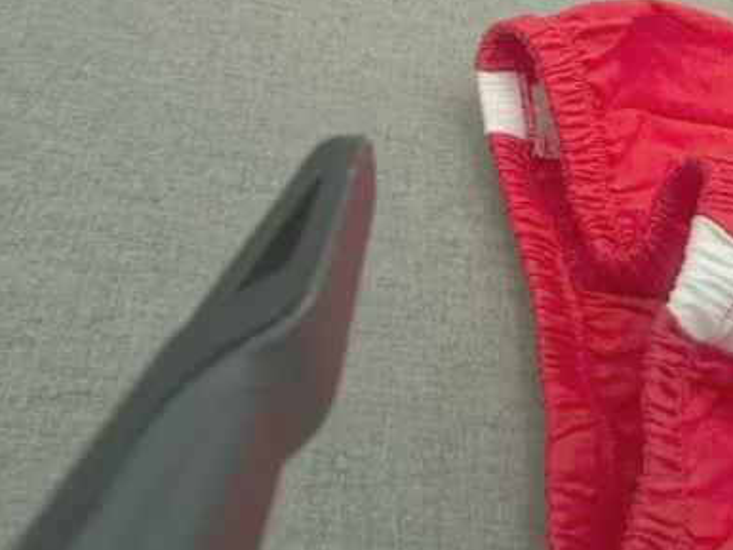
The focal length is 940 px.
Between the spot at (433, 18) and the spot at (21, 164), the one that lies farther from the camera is the spot at (433, 18).
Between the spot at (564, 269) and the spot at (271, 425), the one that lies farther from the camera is the spot at (564, 269).
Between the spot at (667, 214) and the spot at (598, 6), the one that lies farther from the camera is the spot at (598, 6).
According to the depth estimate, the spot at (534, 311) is 24 cm from the camera.
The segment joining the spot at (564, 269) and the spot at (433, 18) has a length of 12 cm.
